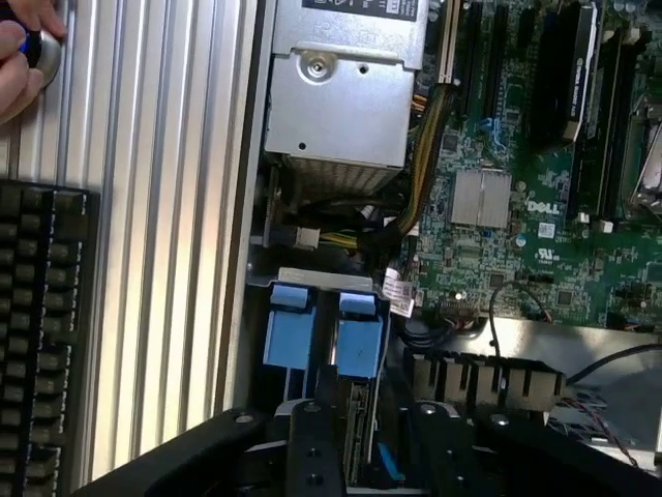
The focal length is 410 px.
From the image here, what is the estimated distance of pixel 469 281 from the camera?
33.3 centimetres

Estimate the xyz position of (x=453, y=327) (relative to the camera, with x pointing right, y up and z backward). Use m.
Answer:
(0.099, -0.059, -0.325)

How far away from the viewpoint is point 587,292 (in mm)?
334

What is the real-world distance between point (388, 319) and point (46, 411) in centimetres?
29.8

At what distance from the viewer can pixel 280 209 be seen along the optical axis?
0.23 meters

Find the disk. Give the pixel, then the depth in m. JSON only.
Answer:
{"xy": [357, 415], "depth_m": 0.201}

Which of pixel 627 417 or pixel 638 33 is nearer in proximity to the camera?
pixel 627 417

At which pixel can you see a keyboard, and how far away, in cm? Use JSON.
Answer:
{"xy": [41, 331], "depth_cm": 32.5}

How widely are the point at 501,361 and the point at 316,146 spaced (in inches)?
7.67

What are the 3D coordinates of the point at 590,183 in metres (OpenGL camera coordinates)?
(0.199, 0.053, -0.308)

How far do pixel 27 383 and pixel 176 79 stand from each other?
279mm

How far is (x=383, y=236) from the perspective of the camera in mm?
261

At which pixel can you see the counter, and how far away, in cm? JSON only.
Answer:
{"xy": [156, 207], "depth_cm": 35.1}

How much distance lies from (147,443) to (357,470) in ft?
0.81

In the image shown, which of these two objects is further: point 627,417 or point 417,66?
point 627,417

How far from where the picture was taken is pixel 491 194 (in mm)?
321

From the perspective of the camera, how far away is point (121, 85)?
346 millimetres

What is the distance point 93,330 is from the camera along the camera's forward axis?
0.35m

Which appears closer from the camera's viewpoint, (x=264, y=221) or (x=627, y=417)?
(x=264, y=221)

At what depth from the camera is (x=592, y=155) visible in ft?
1.02
